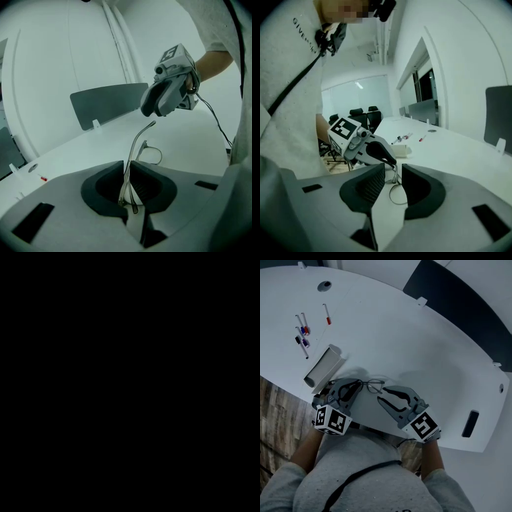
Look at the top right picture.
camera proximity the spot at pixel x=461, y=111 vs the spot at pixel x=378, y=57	The spot at pixel x=461, y=111
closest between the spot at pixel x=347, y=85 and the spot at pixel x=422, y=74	The spot at pixel x=422, y=74
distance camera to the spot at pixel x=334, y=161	1.5 metres
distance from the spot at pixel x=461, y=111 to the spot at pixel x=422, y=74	1.1 metres
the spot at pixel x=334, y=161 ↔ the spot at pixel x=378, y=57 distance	3.5 metres
